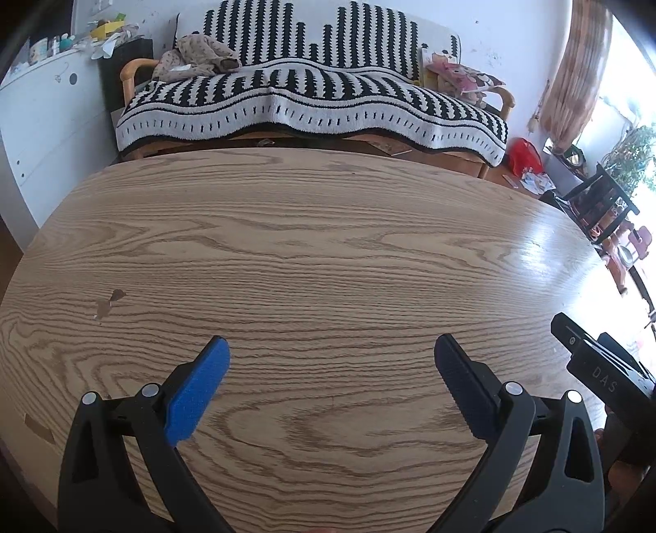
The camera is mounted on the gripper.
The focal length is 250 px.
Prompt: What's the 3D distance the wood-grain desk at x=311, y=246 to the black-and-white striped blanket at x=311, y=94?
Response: 72.0 centimetres or so.

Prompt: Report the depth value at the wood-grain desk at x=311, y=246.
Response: Roughly 24.5 centimetres from the viewpoint.

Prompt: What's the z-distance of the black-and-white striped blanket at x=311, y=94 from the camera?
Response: About 70.2 centimetres from the camera.

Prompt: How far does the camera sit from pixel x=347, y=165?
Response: Looks like 35.6 centimetres.

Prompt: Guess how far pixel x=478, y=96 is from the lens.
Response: Roughly 88.3 centimetres from the viewpoint.

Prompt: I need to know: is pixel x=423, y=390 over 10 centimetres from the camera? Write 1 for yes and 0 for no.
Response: 1

